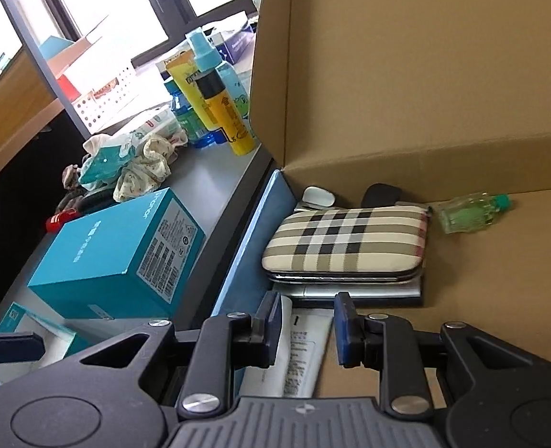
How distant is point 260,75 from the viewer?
27.2cm

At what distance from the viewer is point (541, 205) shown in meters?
0.209

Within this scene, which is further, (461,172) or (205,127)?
(205,127)

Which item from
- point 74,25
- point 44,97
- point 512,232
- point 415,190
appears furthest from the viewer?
point 74,25

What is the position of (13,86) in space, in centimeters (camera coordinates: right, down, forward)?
(-56.2, -28.0, 56.4)

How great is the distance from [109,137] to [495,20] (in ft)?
1.659

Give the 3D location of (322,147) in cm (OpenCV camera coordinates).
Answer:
(3.6, -6.0, 27.4)

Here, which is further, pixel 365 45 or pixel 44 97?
pixel 44 97

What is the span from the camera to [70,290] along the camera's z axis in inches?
10.27

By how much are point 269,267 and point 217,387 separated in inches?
6.60

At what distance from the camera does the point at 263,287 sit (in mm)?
246

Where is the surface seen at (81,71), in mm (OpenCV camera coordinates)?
(-407, -307, 612)

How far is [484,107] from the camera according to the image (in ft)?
0.702

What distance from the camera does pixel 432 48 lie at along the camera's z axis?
241 mm

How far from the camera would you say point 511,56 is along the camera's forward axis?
8.17 inches

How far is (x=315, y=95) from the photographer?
11.28 inches

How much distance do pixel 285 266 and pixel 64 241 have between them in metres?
0.230

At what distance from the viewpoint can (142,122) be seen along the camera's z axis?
17.29 inches

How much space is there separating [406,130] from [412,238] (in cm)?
9.0

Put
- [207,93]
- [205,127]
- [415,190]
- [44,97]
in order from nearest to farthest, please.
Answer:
[415,190]
[207,93]
[205,127]
[44,97]

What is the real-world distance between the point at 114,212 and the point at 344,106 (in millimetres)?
215

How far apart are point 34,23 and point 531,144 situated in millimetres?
2262
